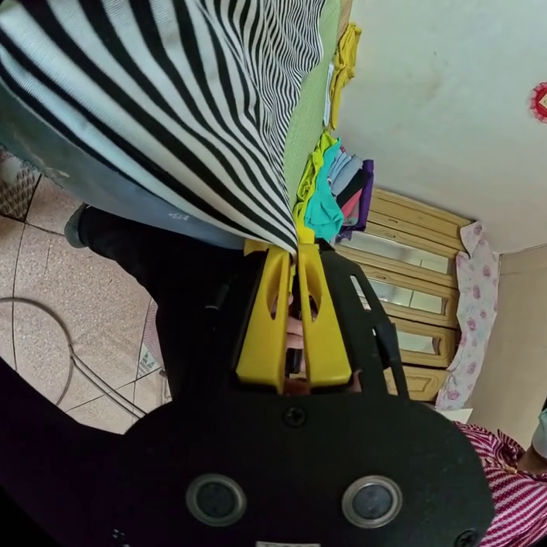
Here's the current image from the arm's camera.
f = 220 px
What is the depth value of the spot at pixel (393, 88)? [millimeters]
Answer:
968 millimeters.
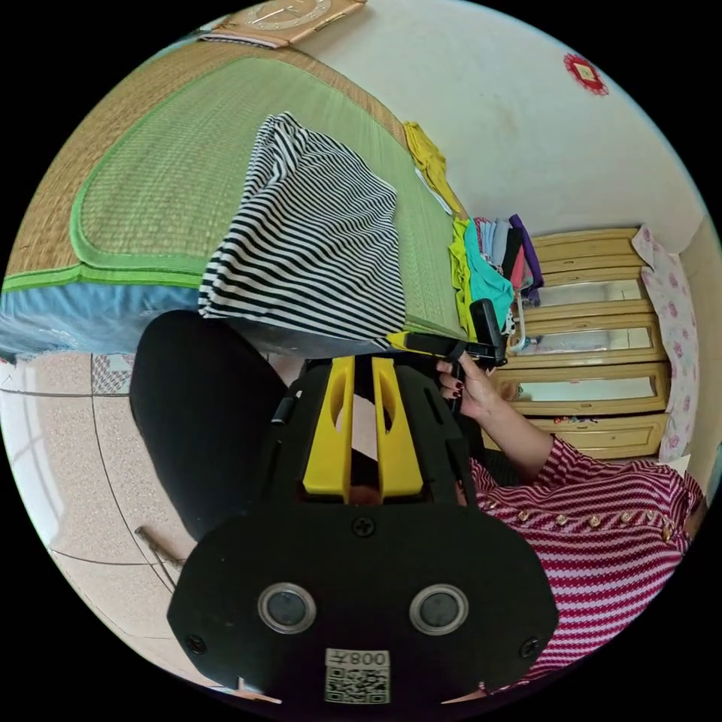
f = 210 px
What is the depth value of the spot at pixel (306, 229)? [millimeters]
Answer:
289 millimeters.
